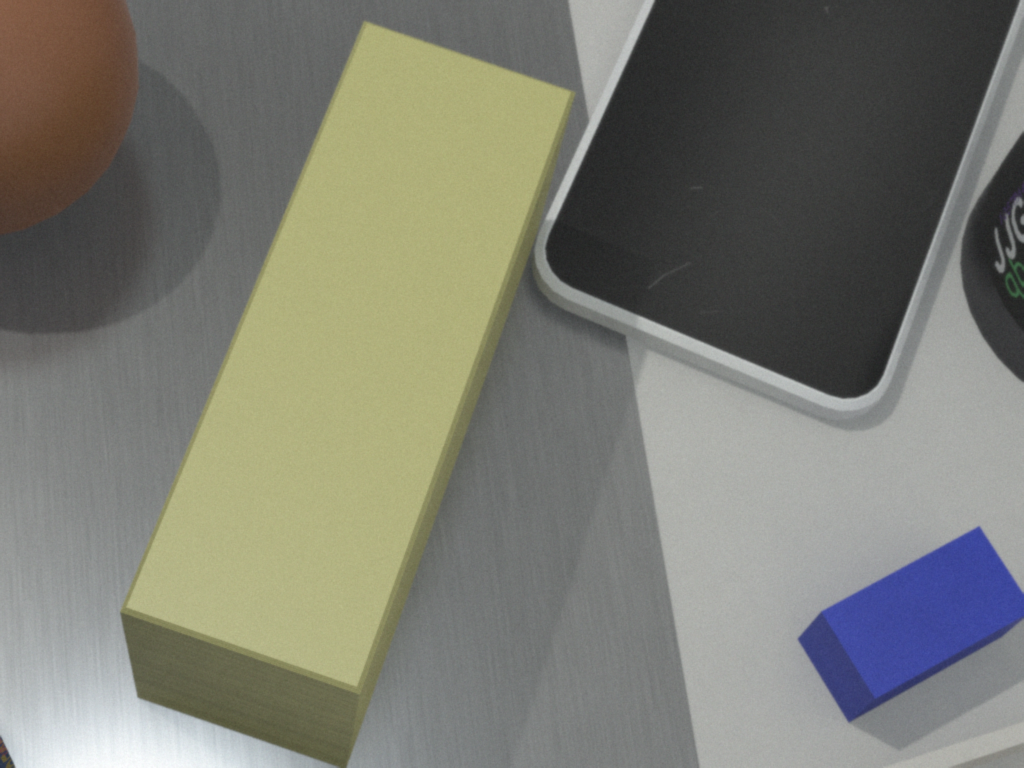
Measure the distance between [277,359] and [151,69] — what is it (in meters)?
0.111

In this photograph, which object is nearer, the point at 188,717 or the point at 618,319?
the point at 188,717

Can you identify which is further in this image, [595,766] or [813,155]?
[813,155]

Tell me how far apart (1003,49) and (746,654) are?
149mm

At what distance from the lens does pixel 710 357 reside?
431 millimetres

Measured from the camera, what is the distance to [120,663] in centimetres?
40.1

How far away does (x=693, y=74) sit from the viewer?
17.89 inches

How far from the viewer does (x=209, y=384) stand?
424 mm

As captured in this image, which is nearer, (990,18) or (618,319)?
(618,319)

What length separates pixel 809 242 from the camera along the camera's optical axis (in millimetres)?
442

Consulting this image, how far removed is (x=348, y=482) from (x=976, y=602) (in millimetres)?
127

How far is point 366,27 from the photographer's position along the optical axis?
391 millimetres

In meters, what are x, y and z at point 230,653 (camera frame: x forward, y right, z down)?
(0.347, -0.046, 0.044)

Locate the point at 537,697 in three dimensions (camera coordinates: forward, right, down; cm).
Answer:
(40.7, 0.5, 6.0)

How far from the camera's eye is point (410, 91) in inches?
15.25

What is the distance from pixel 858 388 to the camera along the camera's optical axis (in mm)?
431
